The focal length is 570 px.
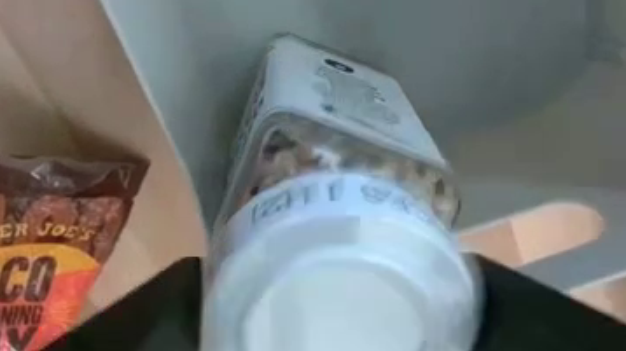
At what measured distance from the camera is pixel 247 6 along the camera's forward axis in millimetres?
175

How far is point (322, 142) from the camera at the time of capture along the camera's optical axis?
0.354 ft

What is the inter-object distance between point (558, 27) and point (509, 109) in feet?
0.097

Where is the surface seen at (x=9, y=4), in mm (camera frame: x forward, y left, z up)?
(169, 92, 52)

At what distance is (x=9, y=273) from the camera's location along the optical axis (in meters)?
0.178

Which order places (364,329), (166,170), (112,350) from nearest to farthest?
(112,350), (364,329), (166,170)

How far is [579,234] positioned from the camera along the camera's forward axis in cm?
23.0

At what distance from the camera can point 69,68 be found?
0.586 feet

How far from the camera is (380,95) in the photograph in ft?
0.494

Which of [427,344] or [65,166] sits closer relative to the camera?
[427,344]

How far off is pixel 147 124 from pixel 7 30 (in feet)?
0.166

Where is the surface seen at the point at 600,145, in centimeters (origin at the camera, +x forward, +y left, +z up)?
(17.2, -8.5, 0.9)

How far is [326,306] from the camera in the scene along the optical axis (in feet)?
0.294

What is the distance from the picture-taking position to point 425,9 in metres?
0.181

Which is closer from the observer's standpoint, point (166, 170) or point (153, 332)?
point (153, 332)

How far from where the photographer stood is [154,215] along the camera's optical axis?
0.667 feet

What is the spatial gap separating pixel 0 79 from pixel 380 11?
122mm

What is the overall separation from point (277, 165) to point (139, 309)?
38 millimetres

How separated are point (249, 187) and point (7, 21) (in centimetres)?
11.4

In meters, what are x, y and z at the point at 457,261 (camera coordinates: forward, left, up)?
(0.090, -0.022, -0.013)

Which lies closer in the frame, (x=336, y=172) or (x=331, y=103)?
(x=336, y=172)

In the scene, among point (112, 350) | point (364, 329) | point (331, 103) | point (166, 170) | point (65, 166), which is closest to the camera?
point (112, 350)

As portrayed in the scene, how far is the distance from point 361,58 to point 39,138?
0.110 m
